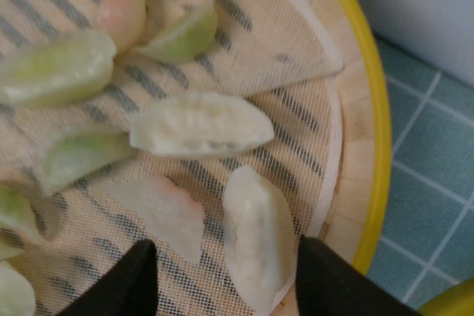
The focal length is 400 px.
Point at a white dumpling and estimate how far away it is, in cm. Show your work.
Position in the image: (198, 125)
Edges: (131, 125), (272, 125)
Size in pixels = 272 − 131 = 141 px
Actual size ≈ 6.4 cm
Distance = focal length × actual size ÷ size in pixels = 400 × 6.4 ÷ 141 = 18.2 cm
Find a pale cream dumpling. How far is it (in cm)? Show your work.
Position in the image: (149, 195)
Edges: (127, 182), (202, 237)
Size in pixels = √((202 − 127)² + (237 − 182)²) = 93 px
Actual size ≈ 4.4 cm
Distance = focal length × actual size ÷ size in pixels = 400 × 4.4 ÷ 93 = 18.9 cm
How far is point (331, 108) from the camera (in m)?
0.193
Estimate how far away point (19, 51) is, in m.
0.179
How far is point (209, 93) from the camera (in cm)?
18.4
